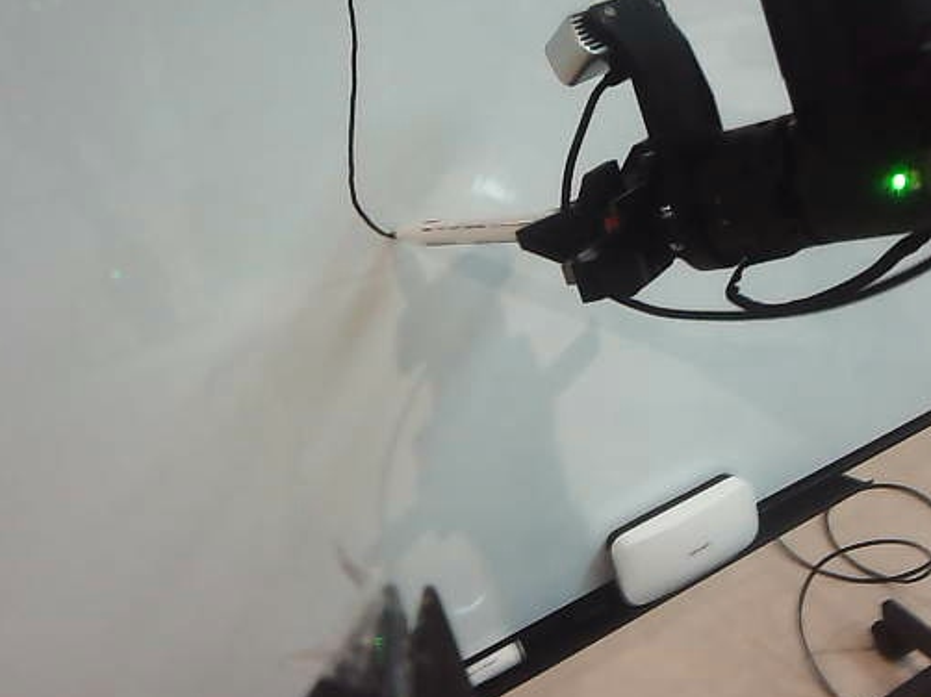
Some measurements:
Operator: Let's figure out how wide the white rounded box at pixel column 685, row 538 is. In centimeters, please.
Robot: Roughly 6.5cm.
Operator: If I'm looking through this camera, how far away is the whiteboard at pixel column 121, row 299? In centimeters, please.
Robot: I'd say 46.9cm.
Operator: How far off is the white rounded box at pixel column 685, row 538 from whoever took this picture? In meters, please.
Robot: Depth: 0.659m.
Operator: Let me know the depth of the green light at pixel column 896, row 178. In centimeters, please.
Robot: Its depth is about 29.5cm.
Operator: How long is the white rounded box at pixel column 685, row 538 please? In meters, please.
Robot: Around 0.133m, longest side.
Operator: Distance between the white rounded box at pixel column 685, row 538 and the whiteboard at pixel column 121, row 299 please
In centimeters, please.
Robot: Around 44.8cm.
